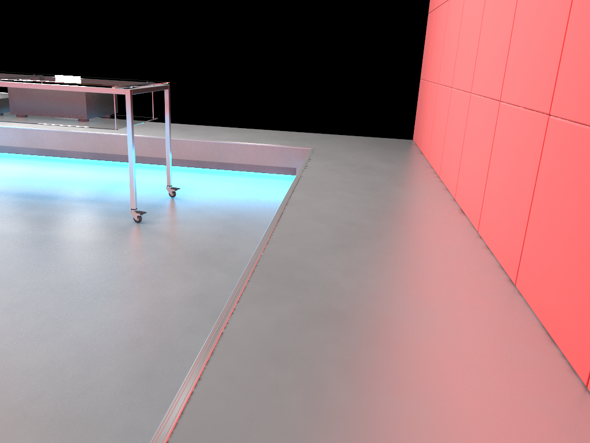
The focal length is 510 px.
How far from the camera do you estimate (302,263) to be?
160 centimetres

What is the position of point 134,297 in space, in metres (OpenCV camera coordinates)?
(-0.58, 0.28, 1.86)

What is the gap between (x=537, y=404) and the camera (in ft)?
3.23

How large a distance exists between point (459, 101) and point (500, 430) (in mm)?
1960

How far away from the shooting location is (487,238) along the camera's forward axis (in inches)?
72.6

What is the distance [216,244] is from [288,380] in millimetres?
1466

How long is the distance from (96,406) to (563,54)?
1.48 metres

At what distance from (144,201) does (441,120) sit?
72.0 inches

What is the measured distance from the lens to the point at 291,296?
1377mm

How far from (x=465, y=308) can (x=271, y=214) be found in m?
1.70

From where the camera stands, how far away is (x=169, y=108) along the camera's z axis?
301cm

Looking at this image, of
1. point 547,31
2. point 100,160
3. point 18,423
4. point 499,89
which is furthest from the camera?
point 100,160

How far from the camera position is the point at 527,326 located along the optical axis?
128 cm

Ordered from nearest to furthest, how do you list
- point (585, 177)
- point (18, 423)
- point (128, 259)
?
point (585, 177) → point (18, 423) → point (128, 259)

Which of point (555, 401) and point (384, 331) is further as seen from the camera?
point (384, 331)

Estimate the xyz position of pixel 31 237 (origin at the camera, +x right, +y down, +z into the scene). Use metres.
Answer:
(-1.23, 0.08, 2.38)

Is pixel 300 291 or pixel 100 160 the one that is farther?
pixel 100 160

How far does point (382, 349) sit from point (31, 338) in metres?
1.09

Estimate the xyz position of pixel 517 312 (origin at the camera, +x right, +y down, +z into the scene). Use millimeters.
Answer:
(588, 242, 1352)

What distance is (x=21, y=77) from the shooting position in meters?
2.65

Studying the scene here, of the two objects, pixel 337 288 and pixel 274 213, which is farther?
pixel 274 213

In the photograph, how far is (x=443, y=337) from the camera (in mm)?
1211

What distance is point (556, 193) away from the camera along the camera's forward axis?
4.18 feet
